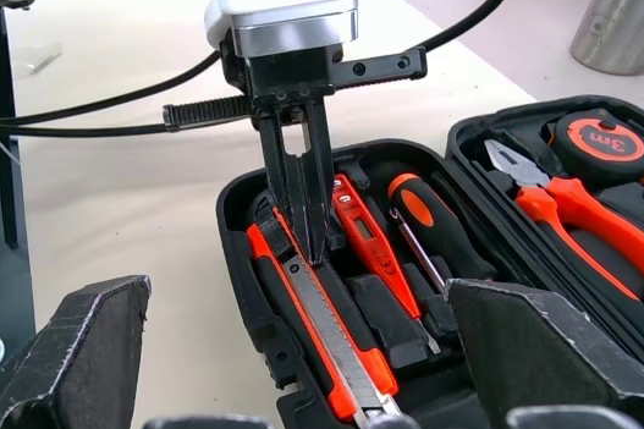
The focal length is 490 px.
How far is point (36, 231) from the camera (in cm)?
30.1
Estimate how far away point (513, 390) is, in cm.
7.8
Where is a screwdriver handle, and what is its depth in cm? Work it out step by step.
Pixel: (431, 219)
Endpoints: (423, 244), (457, 218)
Size in pixels = √((457 − 423)² + (244 − 218)²) = 43 px
Actual size ≈ 2.3 cm
Distance from the camera = focal length × actual size / size in pixels = 490 × 2.3 / 43 = 26.2 cm
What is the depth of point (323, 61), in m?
0.20
